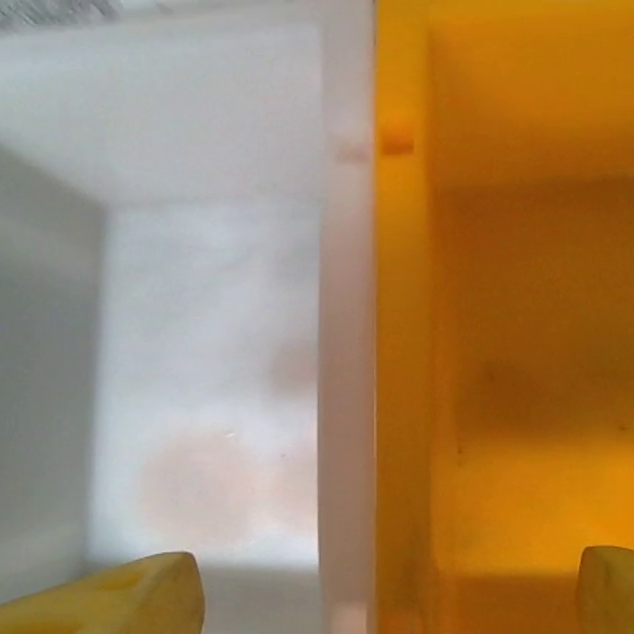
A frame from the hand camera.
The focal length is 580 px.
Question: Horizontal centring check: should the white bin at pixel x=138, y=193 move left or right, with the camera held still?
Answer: Right.

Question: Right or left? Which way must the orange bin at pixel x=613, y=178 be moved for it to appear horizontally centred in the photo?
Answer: Left.

